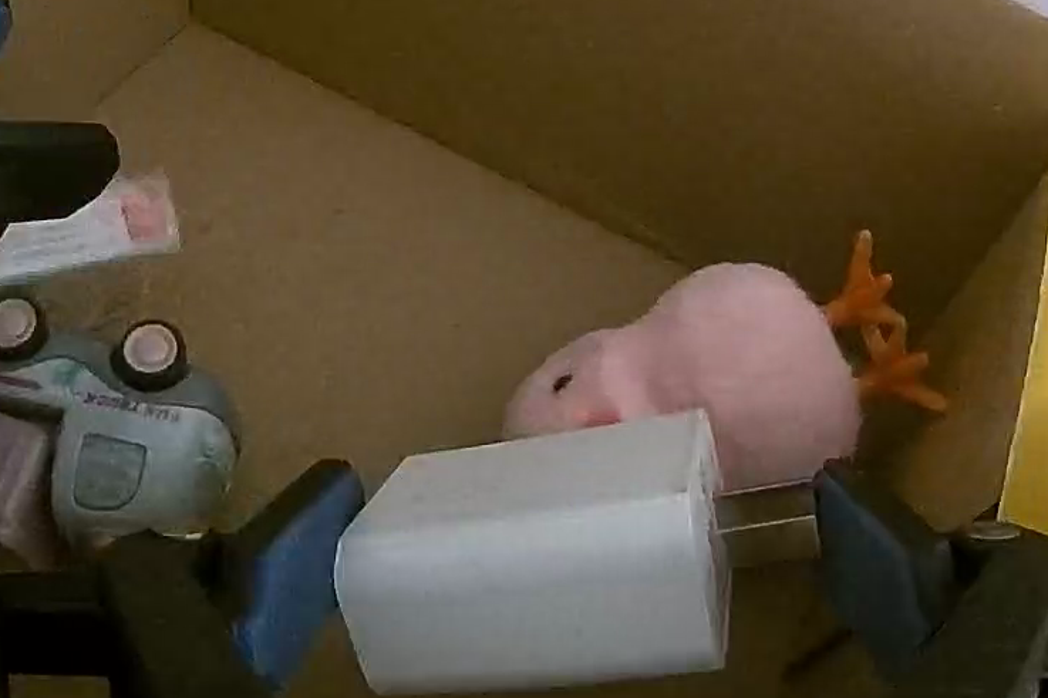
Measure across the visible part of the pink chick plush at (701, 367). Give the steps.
Physical span ≈ 5.6 cm
Opposite edges: (581, 338), (858, 405)
Apparent span = sqrt((858 - 581)^2 + (405 - 338)^2) = 285 px
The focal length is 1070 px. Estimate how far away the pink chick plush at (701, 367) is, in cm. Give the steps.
Depth = focal length * physical span / apparent span = 1070 * 5.6 / 285 = 21.0 cm
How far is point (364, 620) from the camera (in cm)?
11.9
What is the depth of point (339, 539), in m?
0.121
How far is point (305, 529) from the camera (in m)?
0.113
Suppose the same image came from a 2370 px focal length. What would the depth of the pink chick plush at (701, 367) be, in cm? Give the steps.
Depth = focal length * physical span / apparent span = 2370 * 5.6 / 285 = 46.6 cm
